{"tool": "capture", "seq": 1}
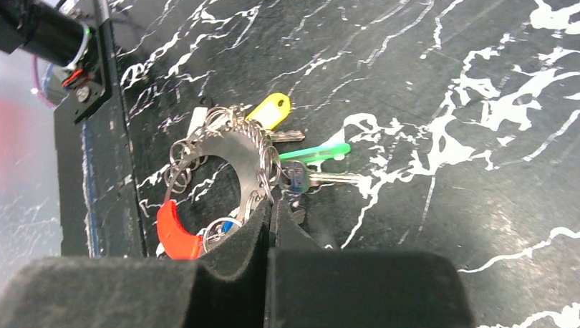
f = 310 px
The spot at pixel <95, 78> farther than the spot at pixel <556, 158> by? Just about 22.3cm.
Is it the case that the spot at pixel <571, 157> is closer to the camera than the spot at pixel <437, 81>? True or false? True.
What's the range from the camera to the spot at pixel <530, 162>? 15.0cm, roughly.
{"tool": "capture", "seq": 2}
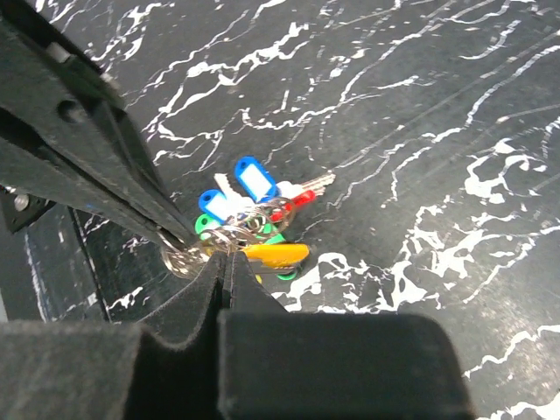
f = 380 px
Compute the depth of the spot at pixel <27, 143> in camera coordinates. About 13.6cm from the camera.
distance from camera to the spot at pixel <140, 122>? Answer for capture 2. I'd estimate 36.3cm.
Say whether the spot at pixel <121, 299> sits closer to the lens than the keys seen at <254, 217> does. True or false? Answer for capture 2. False.
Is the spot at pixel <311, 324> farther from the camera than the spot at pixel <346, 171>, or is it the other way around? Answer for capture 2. Looks like the spot at pixel <346, 171>.
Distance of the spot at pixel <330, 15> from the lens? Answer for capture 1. 22.8cm or so.
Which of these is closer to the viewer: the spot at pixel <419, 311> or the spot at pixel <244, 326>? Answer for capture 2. The spot at pixel <244, 326>, I think.
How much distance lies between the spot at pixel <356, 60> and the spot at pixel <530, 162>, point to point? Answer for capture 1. It comes to 11.5cm.
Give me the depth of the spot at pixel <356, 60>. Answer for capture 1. It's about 20.9cm away.
